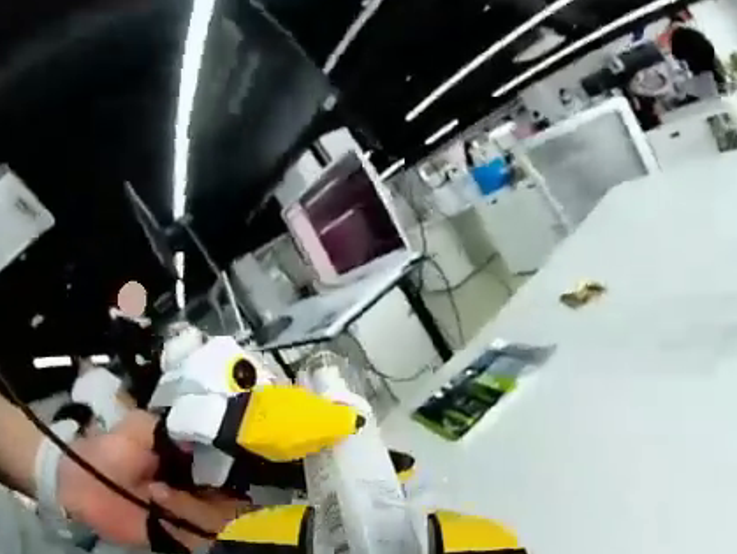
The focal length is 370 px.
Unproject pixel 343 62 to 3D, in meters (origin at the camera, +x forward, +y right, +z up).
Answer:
(3.370, -0.249, 2.229)

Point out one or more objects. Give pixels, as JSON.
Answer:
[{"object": "white table", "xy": [700, 428]}]

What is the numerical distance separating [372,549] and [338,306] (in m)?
0.578

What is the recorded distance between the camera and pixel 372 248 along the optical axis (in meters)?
0.742

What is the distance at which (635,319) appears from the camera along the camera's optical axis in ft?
1.059

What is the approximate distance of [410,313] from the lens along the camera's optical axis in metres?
2.128

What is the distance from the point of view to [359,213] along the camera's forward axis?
0.726 metres

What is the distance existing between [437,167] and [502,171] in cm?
266.3

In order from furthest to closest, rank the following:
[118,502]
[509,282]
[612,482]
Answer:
[509,282], [612,482], [118,502]

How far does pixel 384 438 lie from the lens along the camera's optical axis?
1.310ft

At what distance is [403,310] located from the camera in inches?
82.95

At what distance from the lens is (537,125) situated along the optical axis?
460.9 cm

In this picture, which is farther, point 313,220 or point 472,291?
point 472,291

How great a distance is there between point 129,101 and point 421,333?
2622 millimetres

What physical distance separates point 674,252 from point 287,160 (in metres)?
0.666

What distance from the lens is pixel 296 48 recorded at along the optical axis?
1.642 ft

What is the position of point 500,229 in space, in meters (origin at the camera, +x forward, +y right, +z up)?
(2.845, 1.046, 0.405)

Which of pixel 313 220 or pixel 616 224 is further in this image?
pixel 313 220
